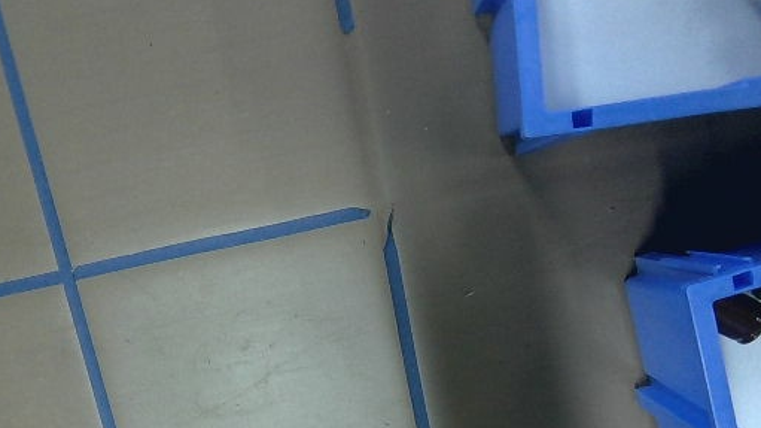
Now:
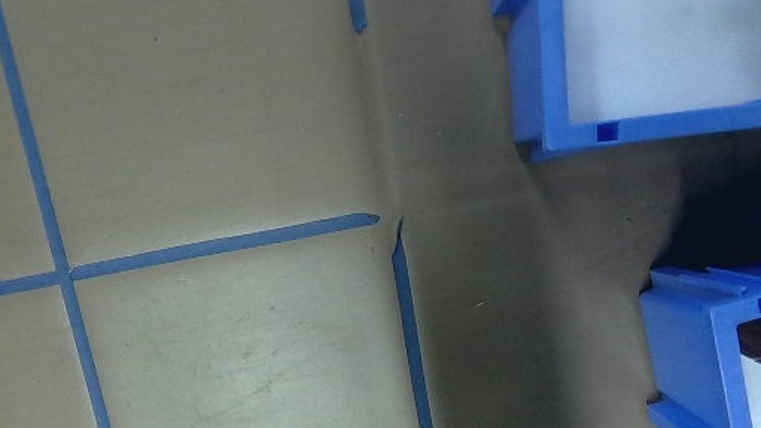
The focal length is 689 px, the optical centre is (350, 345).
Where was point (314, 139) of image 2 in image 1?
[306, 137]
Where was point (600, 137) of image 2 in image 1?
[575, 124]
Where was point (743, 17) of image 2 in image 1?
[717, 9]
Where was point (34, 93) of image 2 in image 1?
[36, 99]
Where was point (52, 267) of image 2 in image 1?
[55, 267]
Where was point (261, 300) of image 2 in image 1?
[257, 294]
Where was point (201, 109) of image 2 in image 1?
[196, 111]
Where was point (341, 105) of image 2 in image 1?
[331, 103]
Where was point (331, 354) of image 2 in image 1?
[326, 345]
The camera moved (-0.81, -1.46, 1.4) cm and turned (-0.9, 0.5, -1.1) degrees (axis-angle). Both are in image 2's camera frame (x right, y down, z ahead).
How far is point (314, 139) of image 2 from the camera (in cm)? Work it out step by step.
Match in image 1: (306, 137)
Lens distortion: small
With the camera's turn undone = (306, 137) rotated by (0.9, -0.5, 1.1) degrees = (304, 124)
Parallax in y = 124 − 139 = -15 px
Pixels from centre = 124 − 345 = -221 px
Depth = (focal length × move down − pixels from centre × move ahead) ÷ parallax = (689 × (-1.46) − (-221) × 1.4) ÷ (-15) = (-1005.94 − (-309.4)) ÷ (-15) = -696.54 ÷ (-15) = 46.4 cm
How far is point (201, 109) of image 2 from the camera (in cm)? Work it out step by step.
Match in image 1: (196, 111)
Lens distortion: small
With the camera's turn undone = (196, 111) rotated by (0.9, -0.5, 1.1) degrees = (193, 95)
Parallax in y = 95 − 109 = -14 px
Pixels from centre = 95 − 345 = -250 px
Depth = (focal length × move down − pixels from centre × move ahead) ÷ parallax = (689 × (-1.46) − (-250) × 1.4) ÷ (-14) = (-1005.94 − (-350)) ÷ (-14) = -655.94 ÷ (-14) = 46.9 cm
